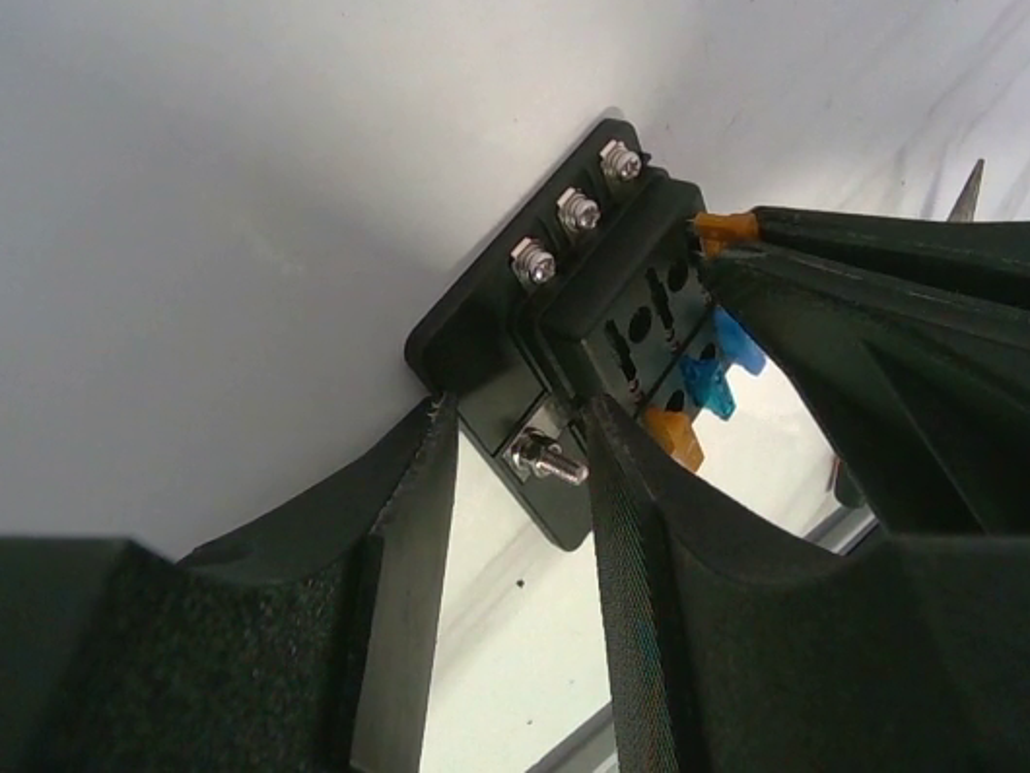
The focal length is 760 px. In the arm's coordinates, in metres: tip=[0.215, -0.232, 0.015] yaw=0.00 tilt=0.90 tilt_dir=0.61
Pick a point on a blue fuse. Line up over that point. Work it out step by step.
Blue fuse: pixel (729, 346)
Going straight down, the gripper lands at: (487, 400)
Offset right in the picture ≈ 0.059 m
Offset up in the picture ≈ -0.002 m
Picture right, in the arm's axes = (cos(yaw), sin(yaw)) = (cos(0.00), sin(0.00)) = (1.000, 0.000)
Picture up, in the arm's axes = (-sin(yaw), cos(yaw)) = (0.000, 1.000)
Move = offset right × picture right + offset up × picture up = 0.059 × (1.000, 0.000) + (-0.002) × (0.000, 1.000) = (0.059, -0.002) m
Target = tip + move = (0.215, -0.232) + (0.059, -0.002) = (0.274, -0.234) m
Distance to move = √(0.059² + (-0.002)²) = 0.059 m
Lined up before moving (within 0.02 m)? 0.059 ≥ 0.02, so no
